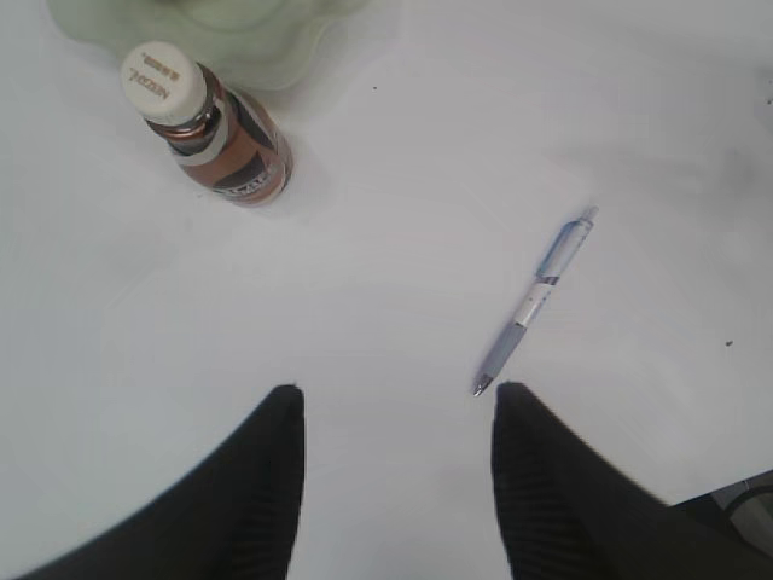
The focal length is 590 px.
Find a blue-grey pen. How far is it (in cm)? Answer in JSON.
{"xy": [573, 235], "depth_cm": 39.7}
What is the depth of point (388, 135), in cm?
41.1
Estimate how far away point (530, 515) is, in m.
0.094
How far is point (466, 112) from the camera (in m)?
0.410
